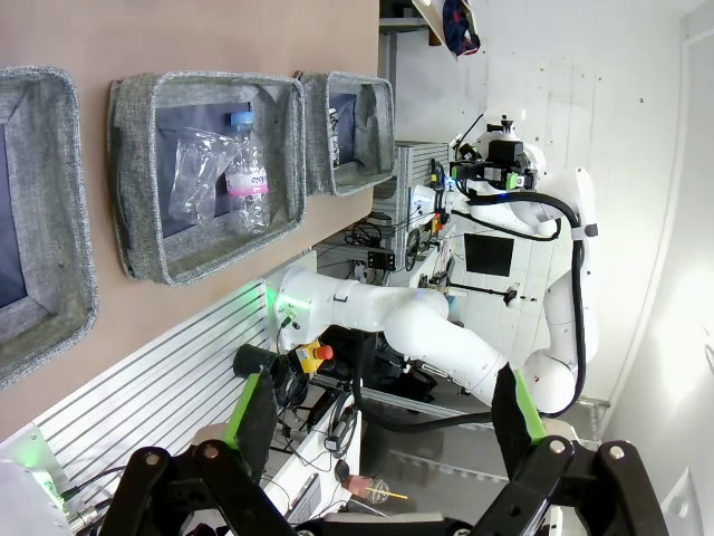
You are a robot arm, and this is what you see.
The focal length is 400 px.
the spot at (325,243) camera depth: 227 cm.
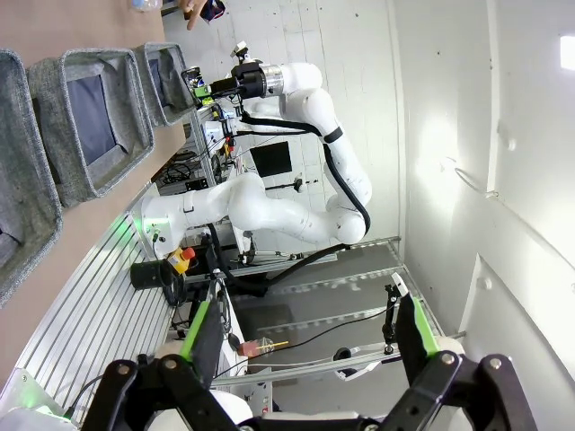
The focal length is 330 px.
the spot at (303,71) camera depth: 82 cm.
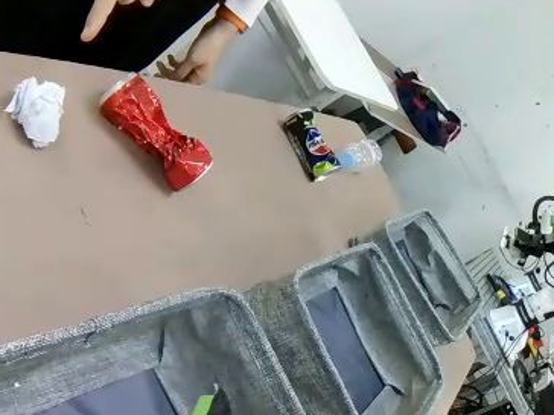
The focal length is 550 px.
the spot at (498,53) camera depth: 347 cm.
